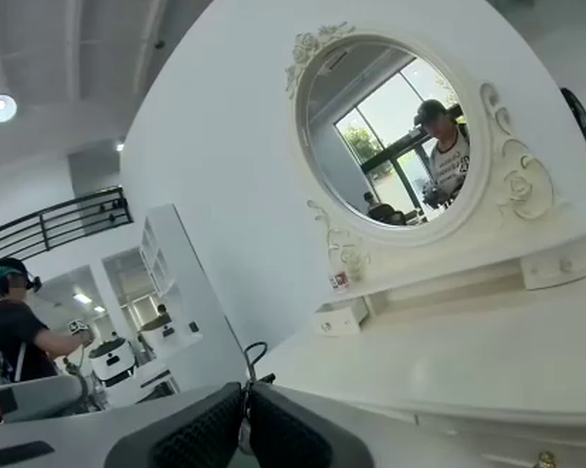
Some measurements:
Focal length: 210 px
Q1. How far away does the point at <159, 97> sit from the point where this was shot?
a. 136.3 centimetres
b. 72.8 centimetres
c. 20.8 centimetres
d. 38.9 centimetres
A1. a

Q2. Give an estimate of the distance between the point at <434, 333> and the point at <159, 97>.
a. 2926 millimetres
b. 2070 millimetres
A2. b

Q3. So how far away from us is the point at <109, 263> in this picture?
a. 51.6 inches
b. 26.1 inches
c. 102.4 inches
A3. c

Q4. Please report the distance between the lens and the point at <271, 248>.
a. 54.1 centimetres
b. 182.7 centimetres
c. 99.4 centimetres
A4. c

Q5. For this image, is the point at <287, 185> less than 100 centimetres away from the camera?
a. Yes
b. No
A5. a

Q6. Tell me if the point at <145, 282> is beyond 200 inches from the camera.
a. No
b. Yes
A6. a

